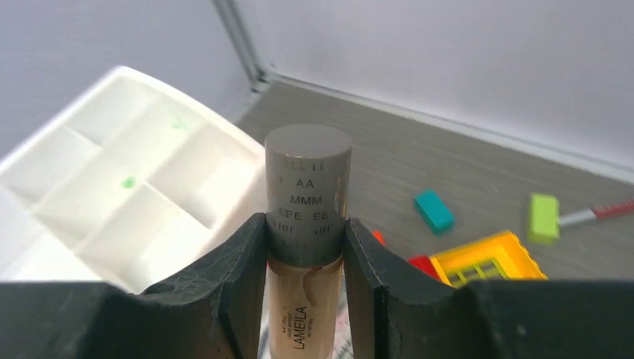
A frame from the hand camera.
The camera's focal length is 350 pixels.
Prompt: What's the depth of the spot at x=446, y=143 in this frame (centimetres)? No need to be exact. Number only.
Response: 50

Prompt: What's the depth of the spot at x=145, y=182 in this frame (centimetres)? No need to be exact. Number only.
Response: 24

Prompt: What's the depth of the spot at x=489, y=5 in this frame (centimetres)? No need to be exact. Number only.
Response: 38

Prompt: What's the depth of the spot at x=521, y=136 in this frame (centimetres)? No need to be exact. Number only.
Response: 48

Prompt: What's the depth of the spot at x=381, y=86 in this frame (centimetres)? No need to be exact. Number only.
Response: 57

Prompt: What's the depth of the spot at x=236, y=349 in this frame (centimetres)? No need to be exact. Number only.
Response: 8

